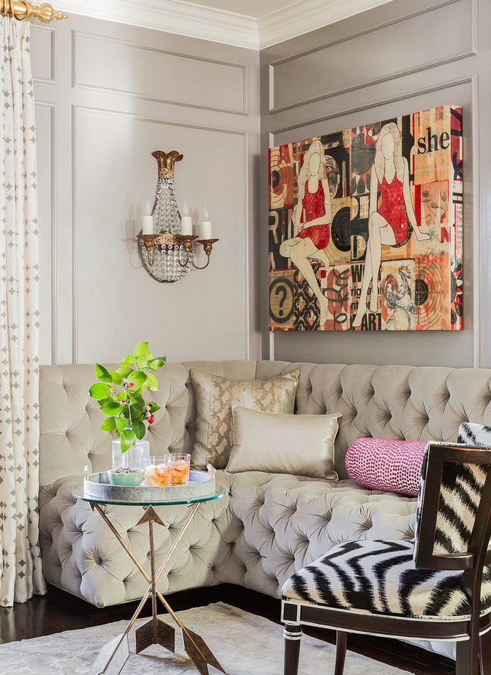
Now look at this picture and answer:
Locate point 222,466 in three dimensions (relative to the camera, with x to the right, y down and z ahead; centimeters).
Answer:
(-10, 58, 367)

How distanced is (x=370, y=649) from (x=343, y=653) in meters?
0.38

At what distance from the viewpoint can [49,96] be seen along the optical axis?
3.71 metres

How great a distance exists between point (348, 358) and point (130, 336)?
106 cm

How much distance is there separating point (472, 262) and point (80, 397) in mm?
1747

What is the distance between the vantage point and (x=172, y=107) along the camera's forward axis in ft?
13.5

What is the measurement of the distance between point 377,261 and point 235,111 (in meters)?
1.28

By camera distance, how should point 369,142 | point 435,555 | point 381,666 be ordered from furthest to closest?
point 369,142 > point 381,666 > point 435,555

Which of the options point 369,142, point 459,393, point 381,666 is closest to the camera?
point 381,666

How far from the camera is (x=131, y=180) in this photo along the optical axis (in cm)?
396

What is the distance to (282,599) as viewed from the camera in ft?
6.89

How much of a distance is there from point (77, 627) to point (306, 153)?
95.3 inches

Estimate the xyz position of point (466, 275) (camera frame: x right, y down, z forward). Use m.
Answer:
(0.90, -0.25, 3.32)

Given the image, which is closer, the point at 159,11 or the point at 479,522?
the point at 479,522

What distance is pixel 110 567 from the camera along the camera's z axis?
2.95 m

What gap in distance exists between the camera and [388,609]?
2.01 m

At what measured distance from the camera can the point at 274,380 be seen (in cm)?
379

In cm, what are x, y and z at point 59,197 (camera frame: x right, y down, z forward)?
(-85, -64, 374)

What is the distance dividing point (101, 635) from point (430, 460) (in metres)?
1.51

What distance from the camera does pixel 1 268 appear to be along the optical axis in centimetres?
333

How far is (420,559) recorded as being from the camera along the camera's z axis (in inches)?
75.2

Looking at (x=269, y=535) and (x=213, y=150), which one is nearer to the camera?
(x=269, y=535)
